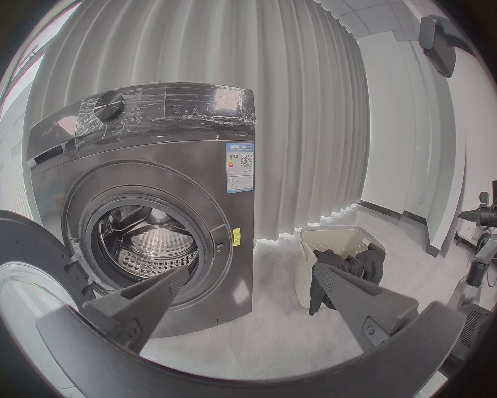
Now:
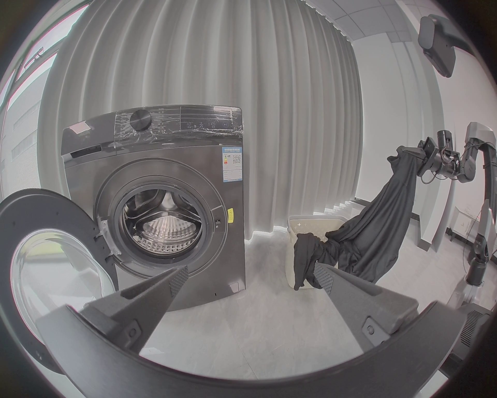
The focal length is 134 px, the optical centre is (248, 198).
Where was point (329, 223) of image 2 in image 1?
[345, 234]
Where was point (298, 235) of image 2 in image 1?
[316, 252]
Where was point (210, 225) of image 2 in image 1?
[209, 249]
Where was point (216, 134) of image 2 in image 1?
[218, 123]
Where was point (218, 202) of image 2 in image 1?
[219, 219]
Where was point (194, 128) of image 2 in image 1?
[184, 115]
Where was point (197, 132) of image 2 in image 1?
[188, 120]
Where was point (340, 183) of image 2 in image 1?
[347, 186]
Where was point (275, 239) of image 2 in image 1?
[281, 248]
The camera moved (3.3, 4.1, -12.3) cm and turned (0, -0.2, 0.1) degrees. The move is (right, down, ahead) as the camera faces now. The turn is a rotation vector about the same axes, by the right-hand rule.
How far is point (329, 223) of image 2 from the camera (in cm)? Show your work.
In image 1: (345, 234)
Lens distortion: too large to triangulate
Depth ≈ 74.8 cm
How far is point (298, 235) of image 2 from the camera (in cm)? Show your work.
In image 1: (316, 252)
Lens distortion: too large to triangulate
Depth ≈ 54.4 cm
